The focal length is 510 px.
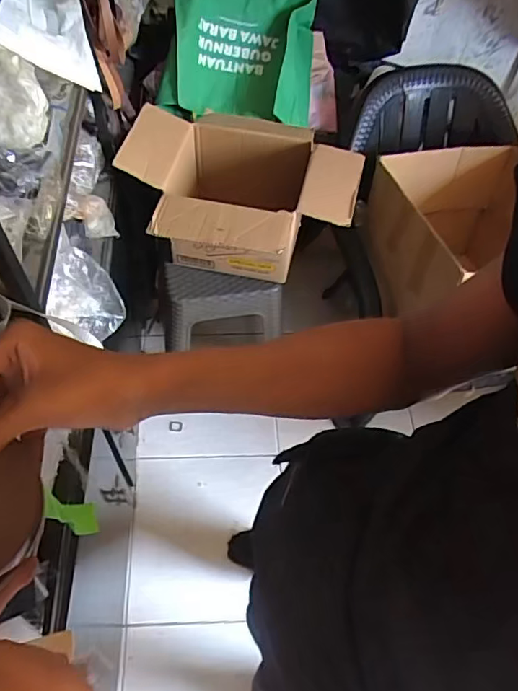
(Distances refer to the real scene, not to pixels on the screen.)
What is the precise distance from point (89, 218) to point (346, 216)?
48.7 centimetres

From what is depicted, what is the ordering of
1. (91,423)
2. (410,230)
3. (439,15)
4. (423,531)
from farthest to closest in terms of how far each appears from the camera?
1. (439,15)
2. (410,230)
3. (423,531)
4. (91,423)

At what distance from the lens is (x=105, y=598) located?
1.257 m

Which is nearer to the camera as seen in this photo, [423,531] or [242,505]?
[423,531]

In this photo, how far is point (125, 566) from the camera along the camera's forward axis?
50.77 inches

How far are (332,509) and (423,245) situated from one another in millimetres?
795

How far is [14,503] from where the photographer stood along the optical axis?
0.911 feet

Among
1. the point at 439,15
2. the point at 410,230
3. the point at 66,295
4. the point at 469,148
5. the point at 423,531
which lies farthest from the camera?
the point at 439,15

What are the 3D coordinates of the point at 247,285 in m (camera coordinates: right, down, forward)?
(-0.028, -0.141, 1.175)

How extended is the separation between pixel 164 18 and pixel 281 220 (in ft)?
2.445

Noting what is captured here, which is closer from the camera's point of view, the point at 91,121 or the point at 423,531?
the point at 423,531

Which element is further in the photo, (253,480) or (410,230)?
(253,480)

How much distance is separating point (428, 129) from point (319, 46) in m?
0.367

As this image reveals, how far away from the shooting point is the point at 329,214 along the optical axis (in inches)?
39.15

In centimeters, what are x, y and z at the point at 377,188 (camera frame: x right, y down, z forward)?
(28.5, -38.3, 124.4)

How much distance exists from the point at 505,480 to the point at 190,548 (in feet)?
3.893

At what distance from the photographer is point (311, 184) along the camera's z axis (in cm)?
101.0

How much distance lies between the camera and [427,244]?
3.550 ft

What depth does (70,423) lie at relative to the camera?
0.288 m

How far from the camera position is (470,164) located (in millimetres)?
1303

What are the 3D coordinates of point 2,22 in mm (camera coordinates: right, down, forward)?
(-294, -370, 553)

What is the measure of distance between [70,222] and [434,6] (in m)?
1.236

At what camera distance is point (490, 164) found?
4.317 feet
